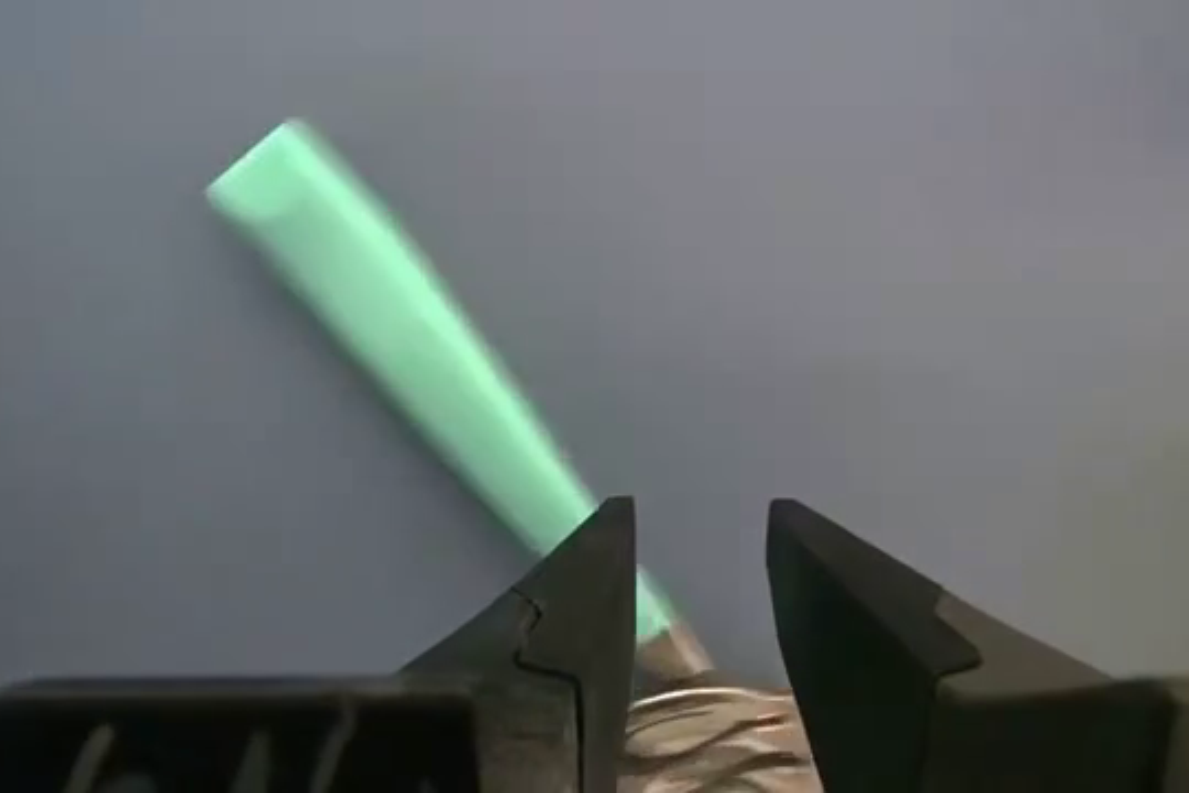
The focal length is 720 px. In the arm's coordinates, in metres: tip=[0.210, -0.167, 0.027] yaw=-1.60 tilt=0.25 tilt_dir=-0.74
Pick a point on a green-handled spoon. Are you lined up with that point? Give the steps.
Green-handled spoon: pixel (406, 331)
Going straight down, the gripper lands at: (657, 466)
Error right in the image: about -0.048 m
Error up in the image: about 0.029 m
Image right, in the arm's axes = (cos(yaw), sin(yaw)) = (cos(-1.60), sin(-1.60)) = (-0.029, -1.000)
Image up, in the arm's axes = (-sin(yaw), cos(yaw)) = (1.000, -0.029)
Move = error right * image right + error up * image up = -0.048 * (-0.029, -1.000) + 0.029 * (1.000, -0.029) = (0.030, 0.047) m
New position = tip + move = (0.210, -0.167) + (0.030, 0.047) = (0.240, -0.120) m
Distance to move = sqrt(0.030^2 + 0.047^2) = 0.056 m
Lined up (within 0.02 m)? 0.056 >= 0.02, so no
